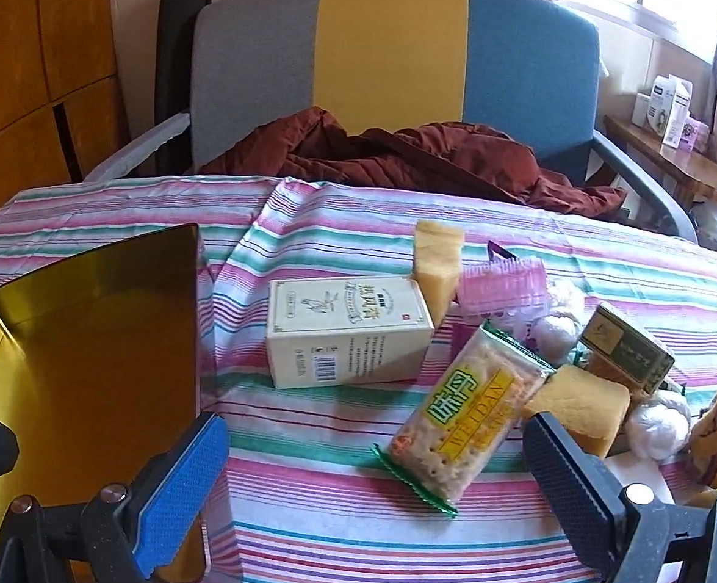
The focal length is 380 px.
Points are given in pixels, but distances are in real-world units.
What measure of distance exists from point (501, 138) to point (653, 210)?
0.38 metres

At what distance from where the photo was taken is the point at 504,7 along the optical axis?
2.277ft

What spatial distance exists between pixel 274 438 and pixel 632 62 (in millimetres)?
1499

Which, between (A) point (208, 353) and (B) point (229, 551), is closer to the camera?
(B) point (229, 551)

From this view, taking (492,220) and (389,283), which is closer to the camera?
(389,283)

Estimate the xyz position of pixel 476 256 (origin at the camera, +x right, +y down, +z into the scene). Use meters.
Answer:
(0.116, -0.035, 0.357)

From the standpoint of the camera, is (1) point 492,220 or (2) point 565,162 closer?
(1) point 492,220

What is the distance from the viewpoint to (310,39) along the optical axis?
31.40 inches

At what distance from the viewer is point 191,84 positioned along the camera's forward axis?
88.7cm

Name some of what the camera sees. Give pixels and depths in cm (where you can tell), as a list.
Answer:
- white box (348, 331): 21.2 cm
- dark green box (629, 349): 20.3 cm
- dark red cloth (415, 160): 53.5 cm
- cluttered side shelf (690, 141)
- pink plastic case (501, 282): 24.7 cm
- cracker packet (464, 416): 19.0 cm

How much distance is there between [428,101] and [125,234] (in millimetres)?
750

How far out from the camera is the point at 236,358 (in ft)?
0.85

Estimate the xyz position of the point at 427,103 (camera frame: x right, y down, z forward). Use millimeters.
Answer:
(166, -469, 839)

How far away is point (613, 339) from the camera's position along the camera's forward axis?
0.693ft

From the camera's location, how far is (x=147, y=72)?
1.09 meters

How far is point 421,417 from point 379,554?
0.08m

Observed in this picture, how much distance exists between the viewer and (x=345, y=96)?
2.820 ft

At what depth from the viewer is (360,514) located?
0.17 m
